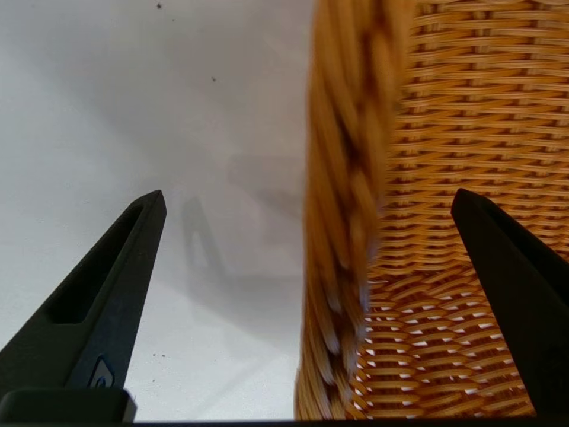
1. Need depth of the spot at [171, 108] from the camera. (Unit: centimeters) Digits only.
14.0
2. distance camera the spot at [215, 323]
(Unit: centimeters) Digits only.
19.7
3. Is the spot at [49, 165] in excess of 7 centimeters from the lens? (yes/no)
Yes.
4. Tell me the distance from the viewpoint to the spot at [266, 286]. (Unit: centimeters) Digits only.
19.3
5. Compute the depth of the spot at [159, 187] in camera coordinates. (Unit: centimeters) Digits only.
15.4
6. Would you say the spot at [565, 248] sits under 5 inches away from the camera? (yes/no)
No.
